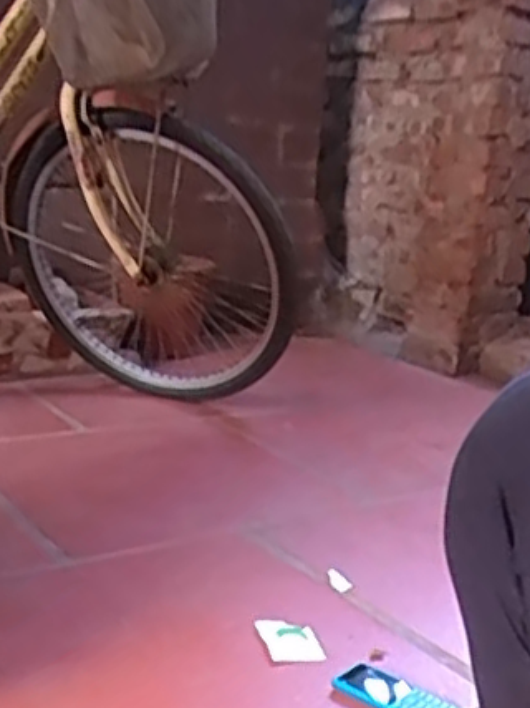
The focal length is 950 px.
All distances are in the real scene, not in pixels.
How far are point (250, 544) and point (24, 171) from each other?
967 mm

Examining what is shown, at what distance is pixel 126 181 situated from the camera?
180.3 cm

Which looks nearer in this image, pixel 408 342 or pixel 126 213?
pixel 126 213

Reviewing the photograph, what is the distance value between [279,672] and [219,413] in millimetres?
1012

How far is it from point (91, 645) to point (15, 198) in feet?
3.796

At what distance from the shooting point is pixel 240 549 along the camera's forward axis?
128.1cm

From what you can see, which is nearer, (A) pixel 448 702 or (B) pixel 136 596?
(A) pixel 448 702

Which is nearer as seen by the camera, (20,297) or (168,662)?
(168,662)

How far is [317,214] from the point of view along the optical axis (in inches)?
113.76

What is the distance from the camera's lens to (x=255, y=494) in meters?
1.495

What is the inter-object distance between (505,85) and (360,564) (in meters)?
1.493

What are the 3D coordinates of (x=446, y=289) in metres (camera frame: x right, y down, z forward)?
(0.474, -0.164, 2.484)

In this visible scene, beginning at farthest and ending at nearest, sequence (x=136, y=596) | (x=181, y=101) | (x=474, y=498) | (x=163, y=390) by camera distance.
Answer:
(x=163, y=390) → (x=181, y=101) → (x=136, y=596) → (x=474, y=498)

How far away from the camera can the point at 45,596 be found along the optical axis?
3.592ft

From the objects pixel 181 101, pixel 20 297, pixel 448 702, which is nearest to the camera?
pixel 448 702

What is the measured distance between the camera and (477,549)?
39.2 centimetres

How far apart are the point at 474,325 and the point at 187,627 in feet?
5.371

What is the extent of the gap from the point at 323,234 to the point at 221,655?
6.741ft

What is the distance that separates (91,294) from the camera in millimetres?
2219

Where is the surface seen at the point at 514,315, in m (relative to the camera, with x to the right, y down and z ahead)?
(0.671, -0.100, 2.544)

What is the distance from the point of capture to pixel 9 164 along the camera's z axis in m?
1.882

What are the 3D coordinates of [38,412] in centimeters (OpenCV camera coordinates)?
(-44.5, 11.8, 189.8)

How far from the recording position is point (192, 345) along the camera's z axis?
7.369 ft
